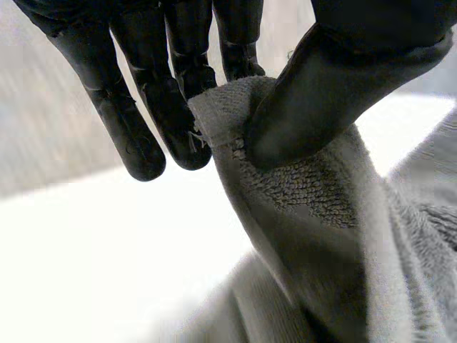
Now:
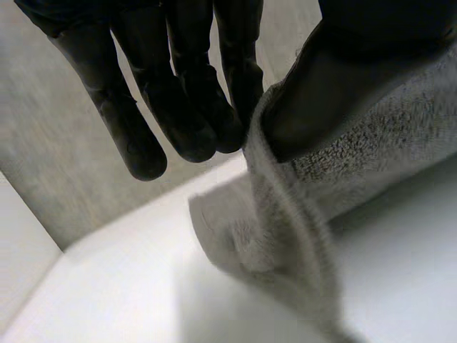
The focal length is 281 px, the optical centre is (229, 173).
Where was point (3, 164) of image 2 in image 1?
out of view
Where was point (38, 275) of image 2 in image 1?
out of view
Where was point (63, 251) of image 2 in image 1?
out of view
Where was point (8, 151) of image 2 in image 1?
out of view
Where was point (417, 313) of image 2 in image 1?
out of view
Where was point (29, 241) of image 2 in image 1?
out of view
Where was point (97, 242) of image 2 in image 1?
out of view
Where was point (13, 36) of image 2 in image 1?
out of view
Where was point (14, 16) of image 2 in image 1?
out of view
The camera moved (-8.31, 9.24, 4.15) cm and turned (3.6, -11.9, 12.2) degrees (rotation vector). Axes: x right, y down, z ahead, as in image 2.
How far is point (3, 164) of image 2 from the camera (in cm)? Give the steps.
In image 1: out of view, so can't triangulate
Depth by eye ≈ 53.2 cm
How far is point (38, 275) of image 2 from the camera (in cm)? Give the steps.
In image 1: out of view, so can't triangulate
Depth by eye ≈ 47.2 cm
